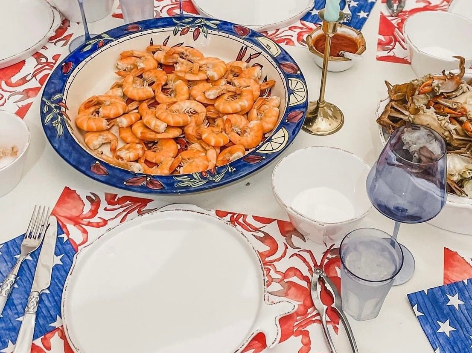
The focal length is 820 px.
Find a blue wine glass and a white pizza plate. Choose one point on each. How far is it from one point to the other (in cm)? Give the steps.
Blue wine glass: at (409, 182), depth ~ 108.7 cm
White pizza plate: at (166, 301), depth ~ 116.3 cm
Difference across the image ~ 37.4 cm
Depth difference = 116.3 - 108.7 = 7.6 cm
Total distance = sqrt(difference across the image**2 + depth difference**2) = sqrt(37.4**2 + 7.6**2) = 38.2 cm
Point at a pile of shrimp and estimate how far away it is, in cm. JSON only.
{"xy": [177, 111], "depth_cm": 137.7}
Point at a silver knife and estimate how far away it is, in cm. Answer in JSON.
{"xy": [35, 299], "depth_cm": 114.6}
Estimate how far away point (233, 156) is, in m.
1.30
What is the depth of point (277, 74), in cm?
144.1
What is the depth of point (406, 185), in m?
1.09
